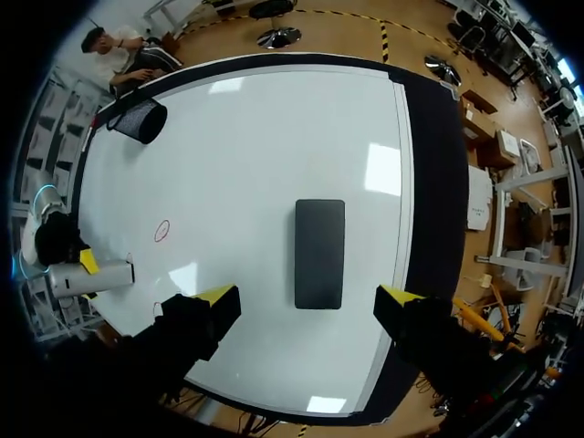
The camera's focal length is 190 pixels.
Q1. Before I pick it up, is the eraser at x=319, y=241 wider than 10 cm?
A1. no

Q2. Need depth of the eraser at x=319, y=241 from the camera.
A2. It's roughly 18.2 cm from the lens.

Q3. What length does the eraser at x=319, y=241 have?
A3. 10.9 cm or so.

